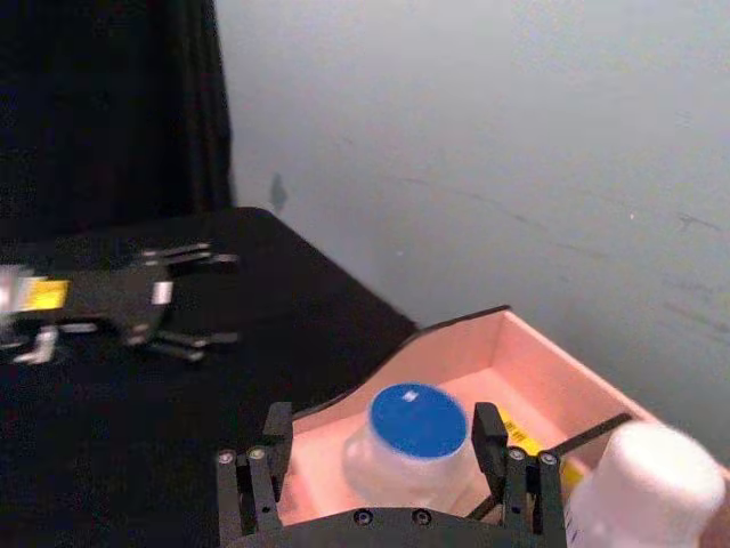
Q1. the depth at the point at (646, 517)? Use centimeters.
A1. The camera is 15.2cm from the point at (646, 517).

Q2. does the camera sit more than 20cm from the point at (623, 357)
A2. yes

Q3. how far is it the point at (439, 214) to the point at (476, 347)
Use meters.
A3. Estimated: 0.178m.

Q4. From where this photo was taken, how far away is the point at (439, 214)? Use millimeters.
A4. 472mm, roughly.

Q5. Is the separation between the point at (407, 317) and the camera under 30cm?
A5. no

